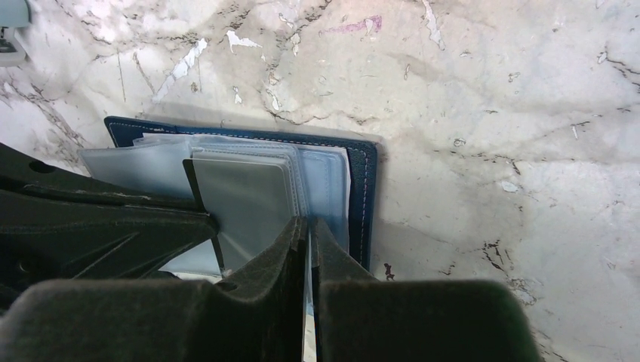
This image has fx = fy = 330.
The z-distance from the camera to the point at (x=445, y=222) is 132 millimetres.
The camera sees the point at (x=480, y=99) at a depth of 112 millimetres.
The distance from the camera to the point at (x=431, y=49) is 114 millimetres.
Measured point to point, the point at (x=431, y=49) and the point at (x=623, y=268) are 97 millimetres apart.
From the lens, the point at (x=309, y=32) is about 134 millimetres away.
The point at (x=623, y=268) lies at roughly 107 millimetres from the camera.
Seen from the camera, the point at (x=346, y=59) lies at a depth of 130 millimetres.
